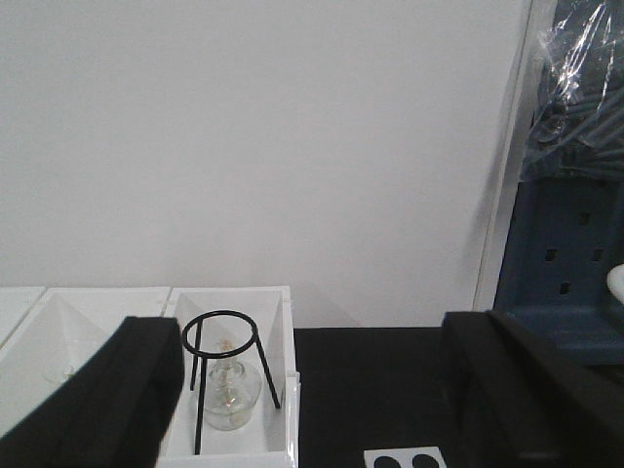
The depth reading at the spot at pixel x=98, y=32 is 57 cm.
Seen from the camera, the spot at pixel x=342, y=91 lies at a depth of 62 cm.
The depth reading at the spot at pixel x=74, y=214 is 66 cm.
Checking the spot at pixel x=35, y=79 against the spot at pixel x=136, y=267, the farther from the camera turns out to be the spot at pixel x=136, y=267.
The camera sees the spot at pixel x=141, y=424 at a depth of 9 cm.
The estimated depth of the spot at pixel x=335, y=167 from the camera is 66 cm.
